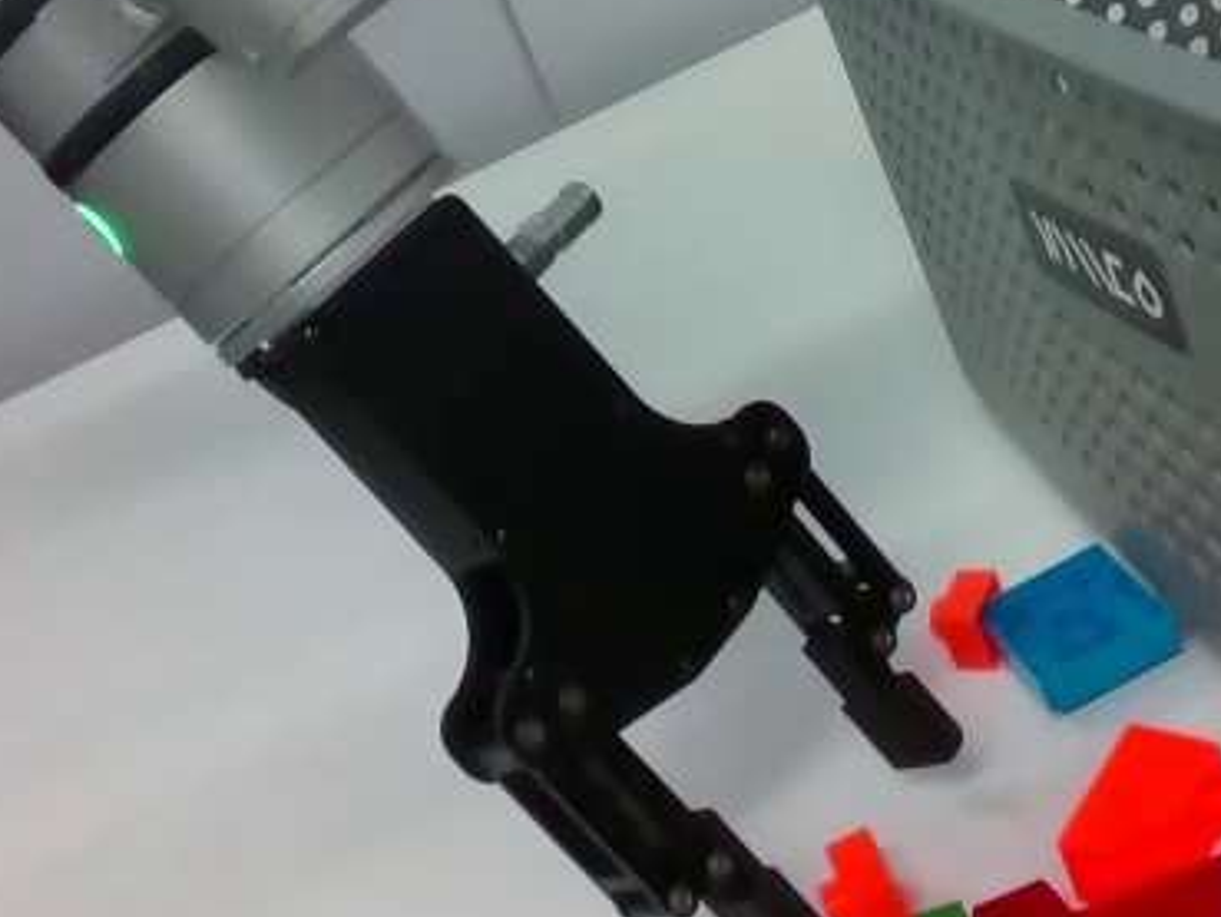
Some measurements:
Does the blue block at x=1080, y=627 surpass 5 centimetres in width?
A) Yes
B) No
B
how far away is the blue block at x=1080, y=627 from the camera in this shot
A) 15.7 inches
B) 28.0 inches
A
